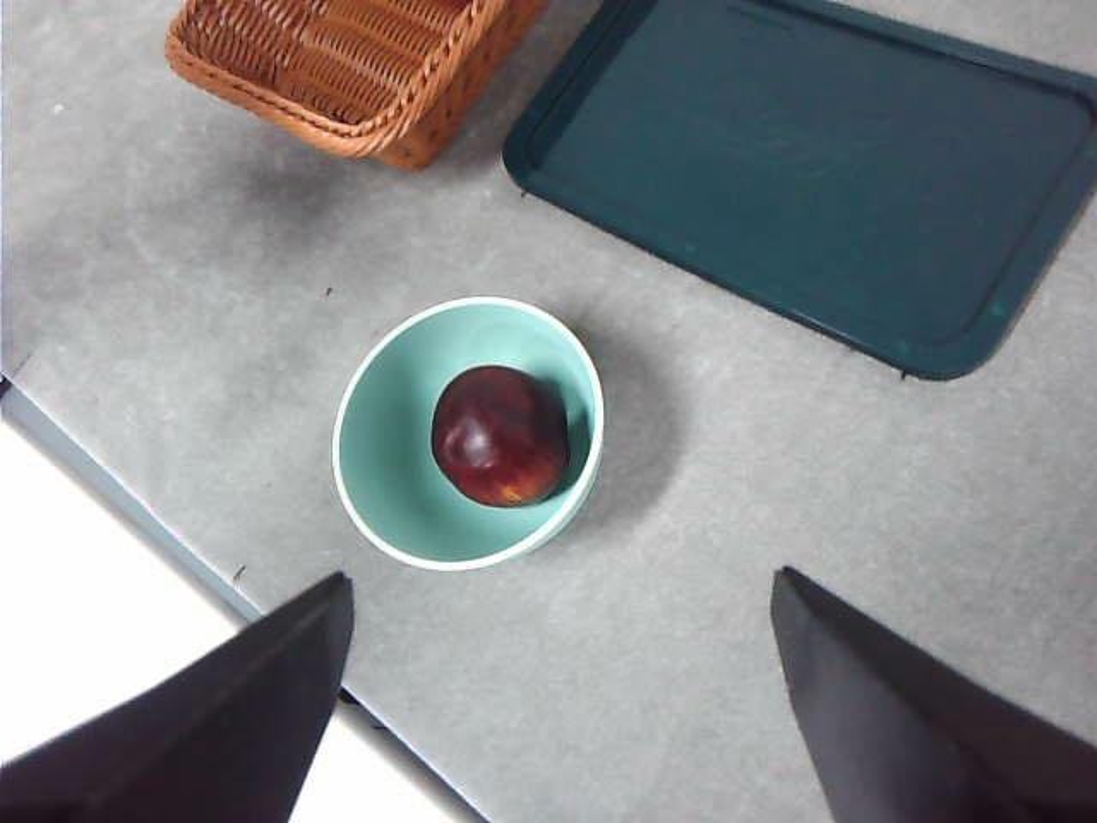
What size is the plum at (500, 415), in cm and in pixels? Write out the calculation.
Actual size ≈ 5.9 cm
Edge pixels: (500, 366), (500, 504)
Size in pixels = 504 − 366 = 138 px
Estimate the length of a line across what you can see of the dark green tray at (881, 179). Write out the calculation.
Actual size ≈ 26.7 cm
Edge pixels: (584, 32), (1054, 250)
Size in pixels = √((1054 − 584)² + (250 − 32)²) = 518 px
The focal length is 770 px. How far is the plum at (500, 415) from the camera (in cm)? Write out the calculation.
Distance from the camera = focal length × actual size ÷ size in pixels = 770 × 5.9 ÷ 138 = 32.9 cm
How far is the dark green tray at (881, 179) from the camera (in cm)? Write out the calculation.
Distance from the camera = focal length × actual size ÷ size in pixels = 770 × 26.7 ÷ 518 = 39.7 cm
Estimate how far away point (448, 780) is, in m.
0.331
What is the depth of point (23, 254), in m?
0.511
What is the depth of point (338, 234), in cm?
44.7
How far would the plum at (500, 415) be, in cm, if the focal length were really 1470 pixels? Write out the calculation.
Distance from the camera = focal length × actual size ÷ size in pixels = 1470 × 5.9 ÷ 138 = 62.8 cm
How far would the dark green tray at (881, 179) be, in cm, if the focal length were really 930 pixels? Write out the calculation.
Distance from the camera = focal length × actual size ÷ size in pixels = 930 × 26.7 ÷ 518 = 47.9 cm
